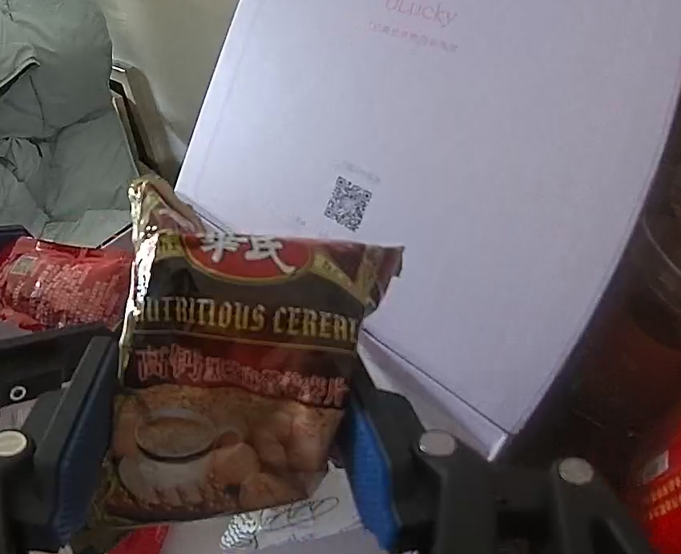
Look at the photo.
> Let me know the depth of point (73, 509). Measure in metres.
Around 0.071 m
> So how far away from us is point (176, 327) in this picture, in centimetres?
Around 10.0 cm
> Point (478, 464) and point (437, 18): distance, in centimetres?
Around 17.0 cm
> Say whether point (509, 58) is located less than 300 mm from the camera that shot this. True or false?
True
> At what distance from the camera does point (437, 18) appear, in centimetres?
Around 18.2 cm
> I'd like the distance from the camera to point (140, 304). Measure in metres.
Around 0.101 m
